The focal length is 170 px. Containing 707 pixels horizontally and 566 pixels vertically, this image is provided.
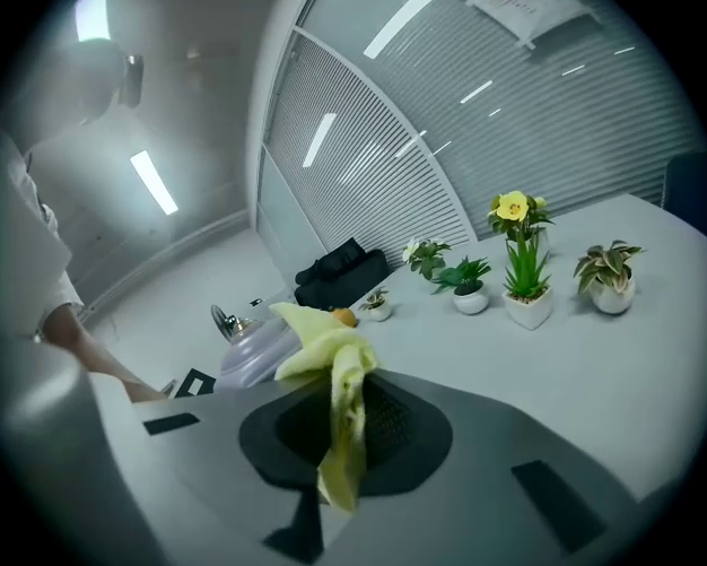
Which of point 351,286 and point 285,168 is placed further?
point 285,168

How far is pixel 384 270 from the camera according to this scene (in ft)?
3.10

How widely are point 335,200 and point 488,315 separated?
1.12 m

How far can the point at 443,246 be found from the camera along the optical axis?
0.39 metres

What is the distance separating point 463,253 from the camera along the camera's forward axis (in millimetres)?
560

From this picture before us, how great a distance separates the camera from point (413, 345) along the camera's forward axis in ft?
0.95

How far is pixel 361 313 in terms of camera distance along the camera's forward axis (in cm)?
60.1

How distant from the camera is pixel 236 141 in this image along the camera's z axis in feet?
5.41

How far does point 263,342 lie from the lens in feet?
0.29

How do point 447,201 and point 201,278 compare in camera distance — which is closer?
point 447,201

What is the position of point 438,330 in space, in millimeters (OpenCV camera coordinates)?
(156, 87, 288)

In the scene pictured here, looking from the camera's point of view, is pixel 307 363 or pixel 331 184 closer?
pixel 307 363

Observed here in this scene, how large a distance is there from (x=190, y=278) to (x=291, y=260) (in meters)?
2.24

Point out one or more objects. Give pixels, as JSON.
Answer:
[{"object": "yellow cloth", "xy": [335, 366]}]

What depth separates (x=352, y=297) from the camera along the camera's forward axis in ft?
3.47

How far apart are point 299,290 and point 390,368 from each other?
61.90 inches

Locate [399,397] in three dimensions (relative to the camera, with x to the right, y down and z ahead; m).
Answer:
(0.021, 0.052, 0.068)

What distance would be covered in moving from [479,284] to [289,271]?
9.633 feet
